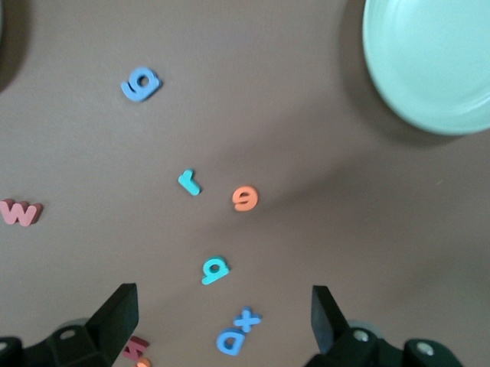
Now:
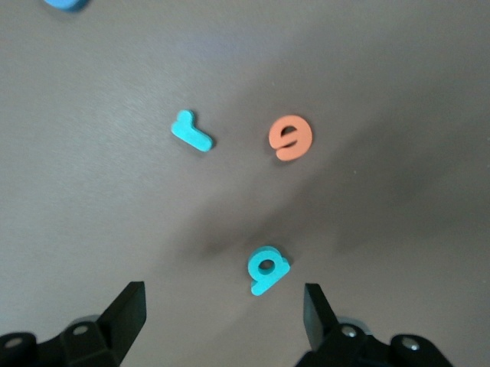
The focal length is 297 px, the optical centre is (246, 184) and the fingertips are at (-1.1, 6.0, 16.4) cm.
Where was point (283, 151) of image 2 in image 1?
[239, 205]
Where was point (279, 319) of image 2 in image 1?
[215, 301]
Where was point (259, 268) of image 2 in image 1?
[209, 268]
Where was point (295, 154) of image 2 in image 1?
[245, 208]
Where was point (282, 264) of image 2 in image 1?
[225, 268]
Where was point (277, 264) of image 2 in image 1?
[221, 268]
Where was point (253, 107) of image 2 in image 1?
[227, 176]
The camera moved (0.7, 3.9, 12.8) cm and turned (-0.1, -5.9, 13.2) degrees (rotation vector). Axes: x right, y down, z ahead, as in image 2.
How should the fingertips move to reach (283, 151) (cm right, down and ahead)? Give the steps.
In image 1: (239, 205)
Lens distortion: small
Corrected for the turn = (239, 205) rotated by (0.1, 5.9, -13.2) degrees = (274, 202)
Disparity in y = 202 - 151 = 51 px
Pixels from centre = 202 - 184 = 18 px
Depth = (focal length * move down - pixels from centre * move ahead) / disparity = (297 * 3.9 - 18 * 12.8) / 51 = (1158.3 - 230.4) / 51 = 927.9 / 51 = 18.2 cm
Right of the camera = (x - centre x) * depth / focal length = (283 - 246) * 18.2 / 297 = 2.3 cm
Down from the camera = (y - centre y) * depth / focal length = (151 - 184) * 18.2 / 297 = -2.0 cm
Offset = (right, down, depth) - fingertips = (2.3, -2.0, 18.2) - (-1.1, 6.0, 16.4) = (3.4, -8.0, 1.8) cm
Between the fingers? no
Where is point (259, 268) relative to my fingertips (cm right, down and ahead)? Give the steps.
In image 1: (209, 268)
Lens distortion: small
Corrected for the turn = (209, 268) rotated by (0.1, 5.9, -13.2) degrees = (259, 270)
Disparity in y = 270 - 268 = 2 px, too small to triangulate
Estimated depth ≈ 19.9 cm
Right of the camera = (x - centre x) * depth / focal length = (259 - 246) * 19.9 / 297 = 0.9 cm
Down from the camera = (y - centre y) * depth / focal length = (268 - 184) * 19.9 / 297 = 5.6 cm
Offset = (right, down, depth) - fingertips = (0.9, 5.6, 19.9) - (-1.1, 6.0, 16.4) = (2.0, -0.4, 3.5) cm
Between the fingers? no
